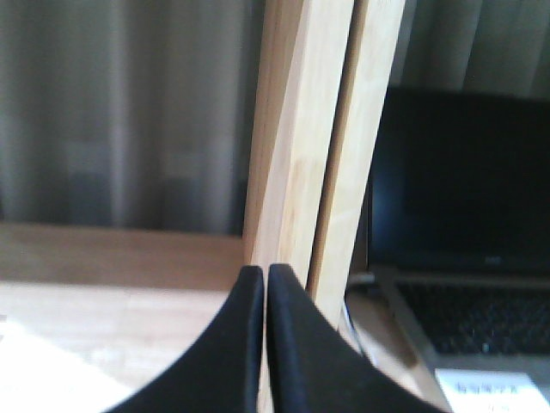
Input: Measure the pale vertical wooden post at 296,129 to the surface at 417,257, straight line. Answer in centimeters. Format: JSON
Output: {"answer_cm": 34.8}
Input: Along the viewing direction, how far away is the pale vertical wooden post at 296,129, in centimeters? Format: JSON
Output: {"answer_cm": 19.6}
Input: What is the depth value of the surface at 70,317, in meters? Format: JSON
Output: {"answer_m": 0.370}
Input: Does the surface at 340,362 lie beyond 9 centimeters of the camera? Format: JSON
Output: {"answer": false}
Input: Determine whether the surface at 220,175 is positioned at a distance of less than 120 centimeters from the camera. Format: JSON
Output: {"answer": true}
